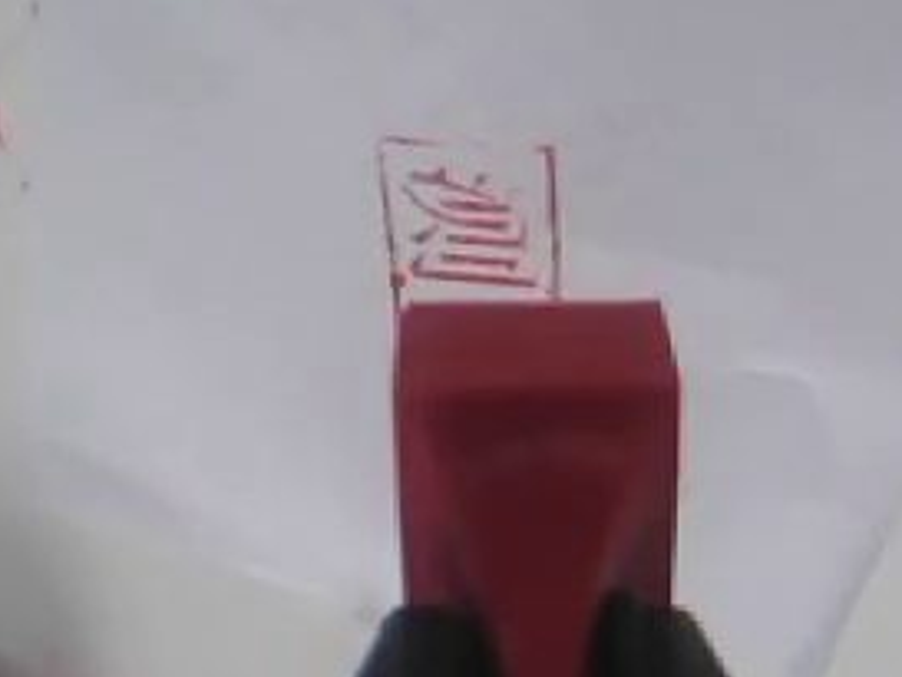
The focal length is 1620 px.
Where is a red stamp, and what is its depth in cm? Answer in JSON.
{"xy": [470, 209], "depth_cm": 17.5}
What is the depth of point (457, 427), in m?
0.117
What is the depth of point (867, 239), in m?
0.164
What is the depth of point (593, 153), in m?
0.168
